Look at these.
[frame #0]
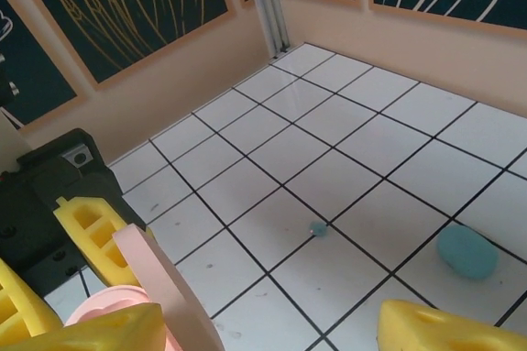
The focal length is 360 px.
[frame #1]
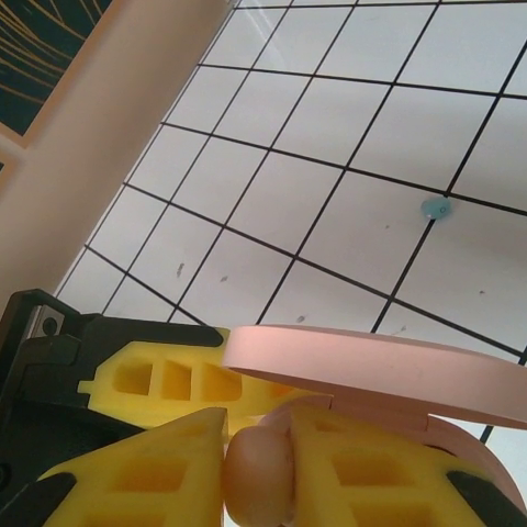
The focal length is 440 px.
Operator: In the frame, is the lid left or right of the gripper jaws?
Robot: right
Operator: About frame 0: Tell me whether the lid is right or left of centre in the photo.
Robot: left
